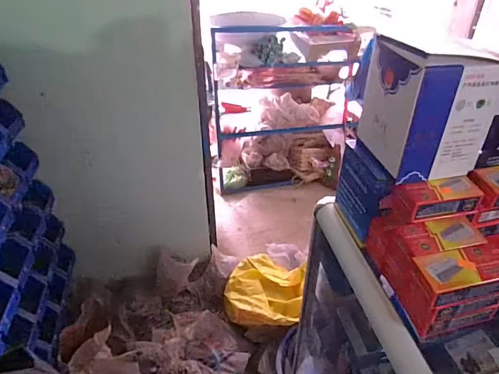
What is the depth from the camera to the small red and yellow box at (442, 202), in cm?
53.4
